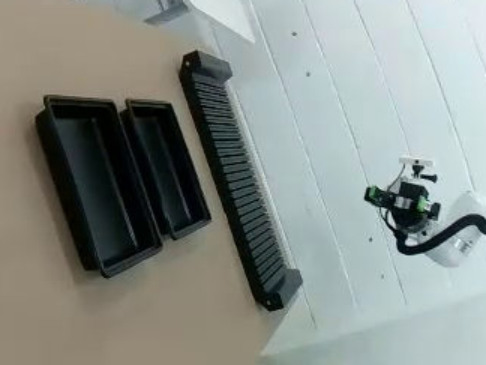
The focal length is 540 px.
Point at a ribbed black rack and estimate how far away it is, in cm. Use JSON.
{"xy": [206, 74], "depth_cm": 95.8}
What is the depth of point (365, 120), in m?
1.98
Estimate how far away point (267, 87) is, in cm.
207.2
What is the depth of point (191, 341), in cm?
68.8
